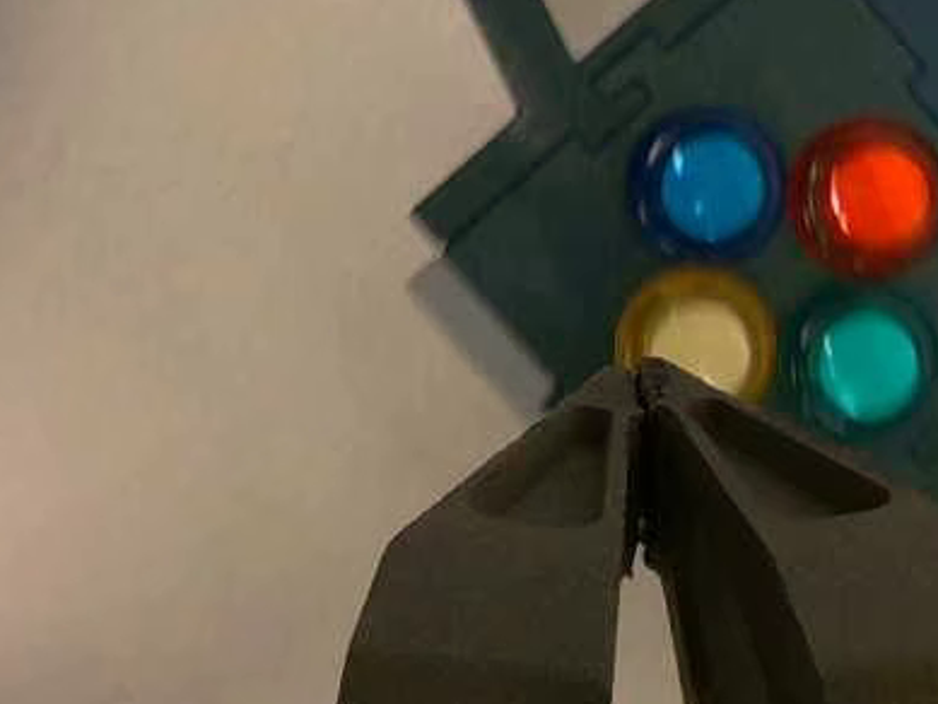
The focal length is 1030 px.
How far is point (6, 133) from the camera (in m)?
0.302
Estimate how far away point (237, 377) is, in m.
0.302
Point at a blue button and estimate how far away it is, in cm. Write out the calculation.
Position in the image: (705, 189)
Endpoints: (630, 184), (782, 184)
Size in the image = 782 - 630 = 152 px
Real size ~ 3.0 cm
Distance = focal length * real size / size in the image = 1030 * 3.0 / 152 = 20.3 cm
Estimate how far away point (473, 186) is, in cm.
21.1
